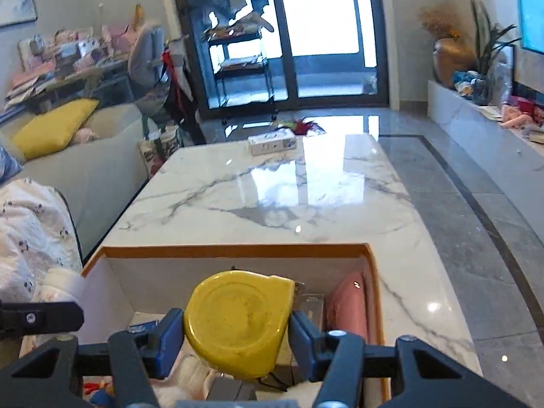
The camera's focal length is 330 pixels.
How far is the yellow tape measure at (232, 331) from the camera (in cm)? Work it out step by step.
Real size ≈ 4.7 cm
Opposite edges: (222, 372), (248, 271)
Size in the image = √((248 - 222)² + (372 - 271)²) = 104 px
Distance from the camera = focal length × real size / size in the image = 330 × 4.7 / 104 = 14.9 cm
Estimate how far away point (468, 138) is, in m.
1.51
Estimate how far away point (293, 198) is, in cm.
61.8
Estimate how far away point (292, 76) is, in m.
2.52
